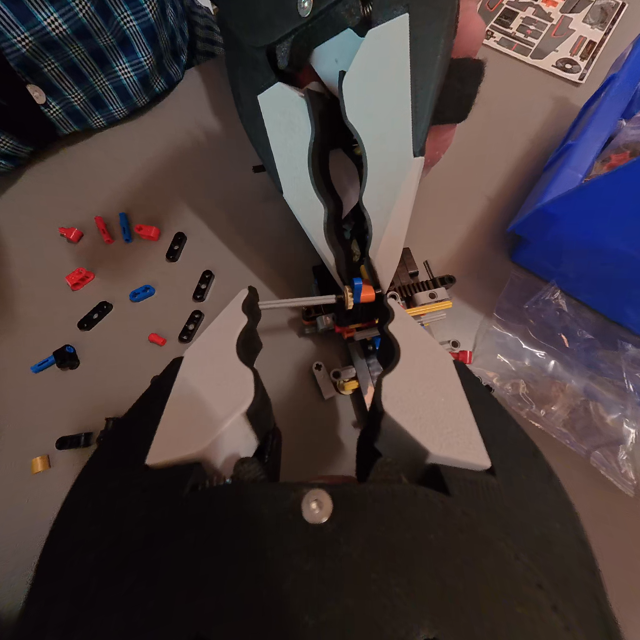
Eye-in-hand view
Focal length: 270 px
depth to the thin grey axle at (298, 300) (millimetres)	140
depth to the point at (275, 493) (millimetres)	51
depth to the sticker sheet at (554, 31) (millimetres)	270
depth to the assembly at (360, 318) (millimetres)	152
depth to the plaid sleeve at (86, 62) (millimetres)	185
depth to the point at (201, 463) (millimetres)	61
